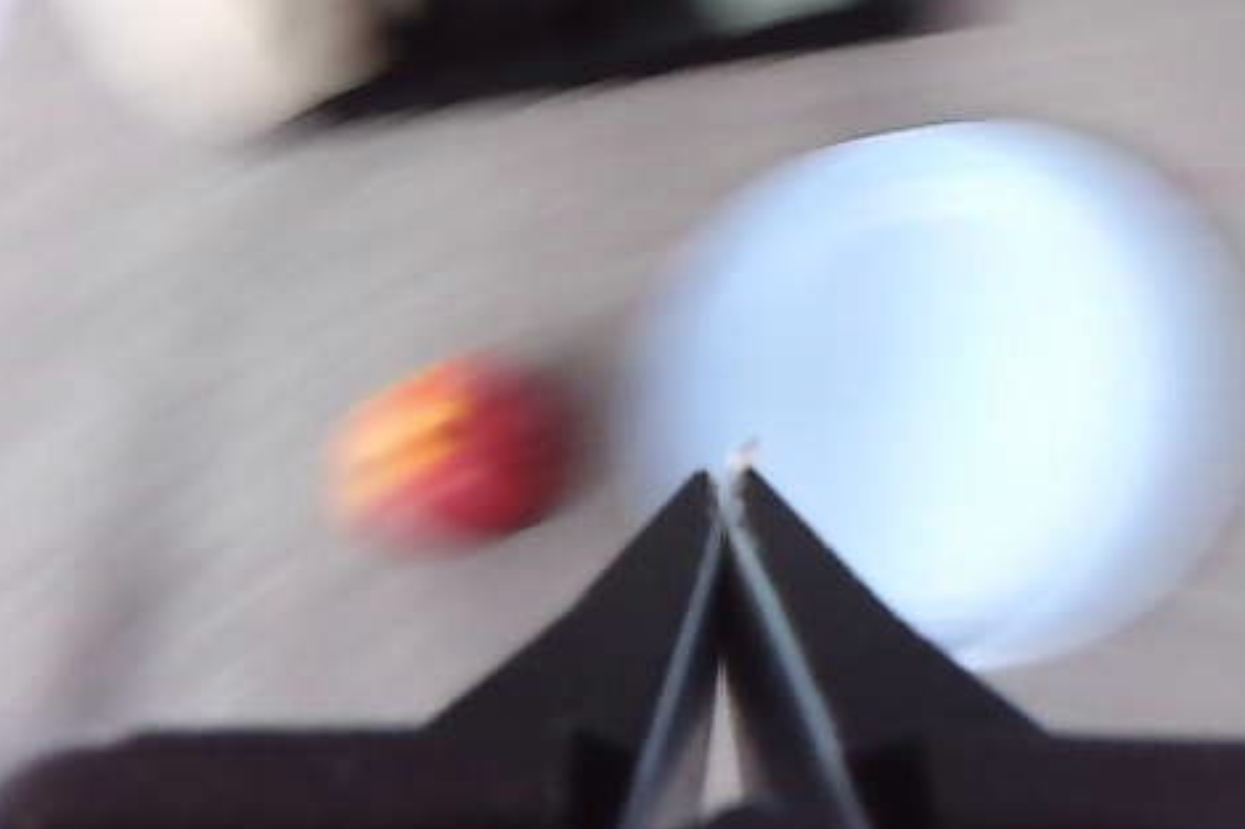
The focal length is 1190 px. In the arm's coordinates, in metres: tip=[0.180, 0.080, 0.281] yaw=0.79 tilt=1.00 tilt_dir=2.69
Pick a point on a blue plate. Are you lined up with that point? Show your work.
Blue plate: at (949, 377)
Spot straight below the gripper: (1151, 817)
Error right in the picture ≈ -0.045 m
Error up in the picture ≈ 0.146 m
Picture right, in the arm's axes = (cos(yaw), sin(yaw)) = (cos(0.79), sin(0.79)) = (0.704, 0.710)
Picture up, in the arm's axes = (-sin(yaw), cos(yaw)) = (-0.710, 0.704)
Move = error right × picture right + error up × picture up = -0.045 × (0.704, 0.710) + 0.146 × (-0.710, 0.704) = (-0.135, 0.071) m
Target = tip + move = (0.180, 0.080) + (-0.135, 0.071) = (0.045, 0.151) m
Length of the move = √((-0.135)² + 0.071²) = 0.153 m
Lined up (within 0.02 m)? 0.153 ≥ 0.02, so no
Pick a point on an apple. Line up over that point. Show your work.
Apple: at (454, 454)
Spot straight below the gripper: (1151, 817)
Error right in the picture ≈ -0.223 m
Error up in the picture ≈ 0.127 m
Picture right, in the arm's axes = (cos(yaw), sin(yaw)) = (cos(0.79), sin(0.79)) = (0.704, 0.710)
Picture up, in the arm's axes = (-sin(yaw), cos(yaw)) = (-0.710, 0.704)
Move = error right × picture right + error up × picture up = -0.223 × (0.704, 0.710) + 0.127 × (-0.710, 0.704) = (-0.247, -0.069) m
Target = tip + move = (0.180, 0.080) + (-0.247, -0.069) = (-0.067, 0.011) m
Length of the move = √((-0.247)² + (-0.069)²) = 0.256 m
Lined up to begin with (within 0.02 m)? 0.256 ≥ 0.02, so no
